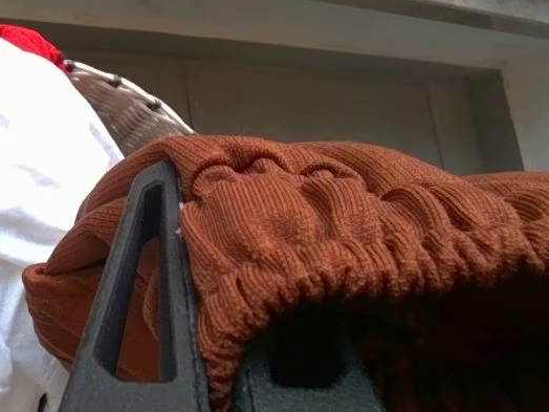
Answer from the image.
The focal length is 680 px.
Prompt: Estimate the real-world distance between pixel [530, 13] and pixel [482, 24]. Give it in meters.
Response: 0.091 m

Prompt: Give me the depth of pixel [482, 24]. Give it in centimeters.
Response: It's about 117.0 cm away.

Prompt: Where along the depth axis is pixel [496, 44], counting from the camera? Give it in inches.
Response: Its depth is about 51.2 in.

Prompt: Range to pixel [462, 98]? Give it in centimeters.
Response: Pixel [462, 98] sits about 152.0 cm away.

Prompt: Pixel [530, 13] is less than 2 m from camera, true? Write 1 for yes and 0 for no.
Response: 1

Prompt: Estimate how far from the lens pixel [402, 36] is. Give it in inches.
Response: Roughly 45.8 in.

